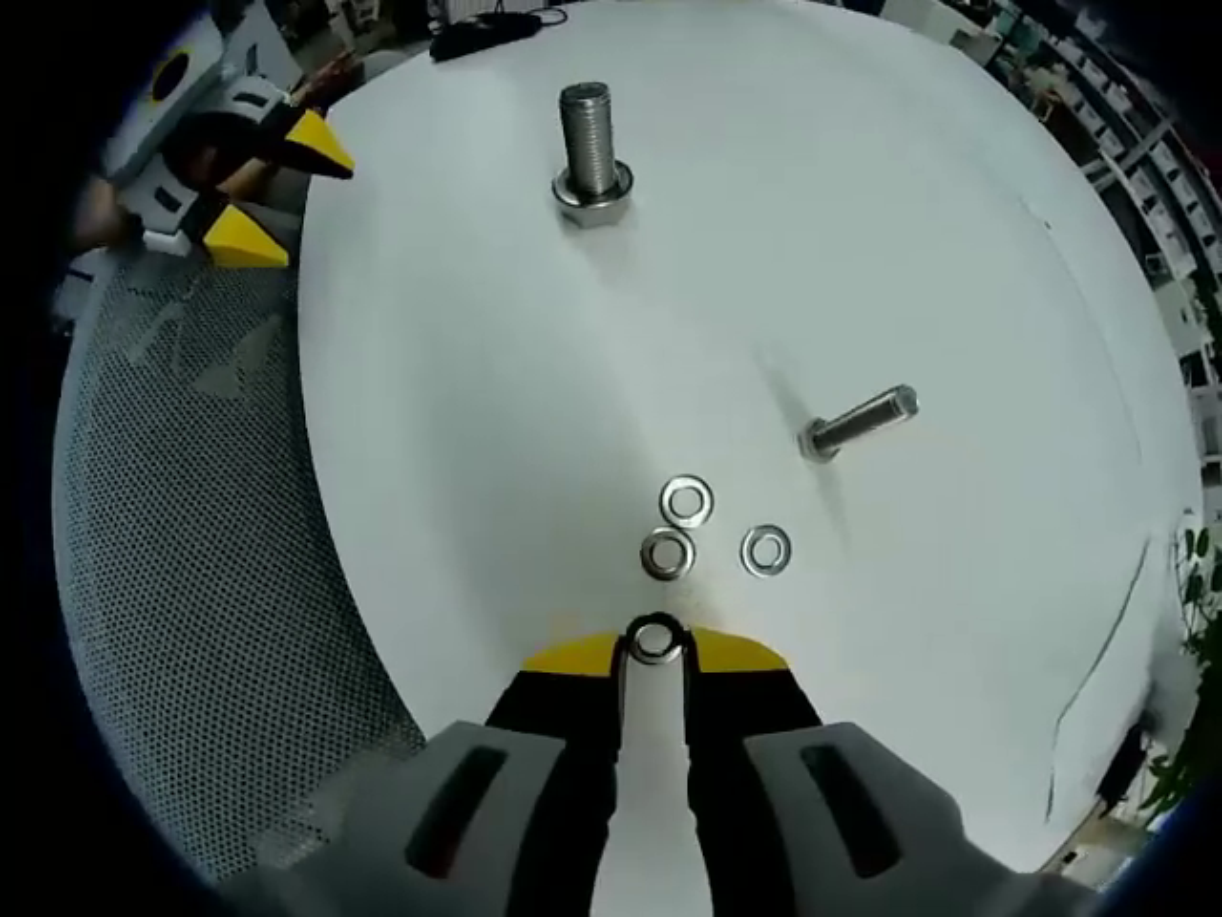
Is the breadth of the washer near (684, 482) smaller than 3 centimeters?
Yes
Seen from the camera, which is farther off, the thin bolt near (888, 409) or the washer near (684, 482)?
The washer
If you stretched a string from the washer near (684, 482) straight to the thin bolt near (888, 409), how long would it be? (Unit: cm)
Roughly 7.6 centimeters
